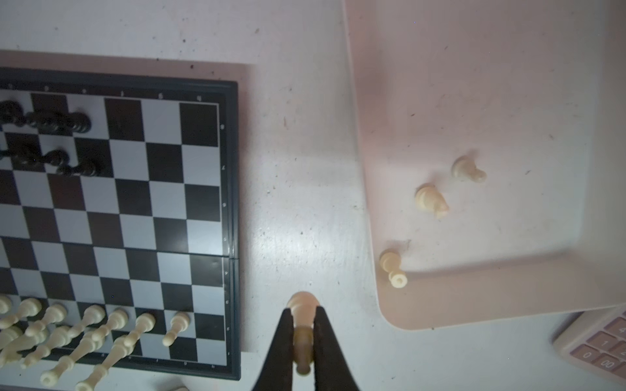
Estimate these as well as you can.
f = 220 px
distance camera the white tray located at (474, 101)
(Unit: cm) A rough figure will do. Approximately 16 centimeters
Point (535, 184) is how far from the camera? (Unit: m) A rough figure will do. Approximately 0.17 meters
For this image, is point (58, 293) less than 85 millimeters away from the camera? No
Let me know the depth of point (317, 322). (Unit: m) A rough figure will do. Approximately 0.08 meters
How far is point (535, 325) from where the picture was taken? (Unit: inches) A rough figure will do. Approximately 8 inches
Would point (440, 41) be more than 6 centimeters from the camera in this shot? Yes
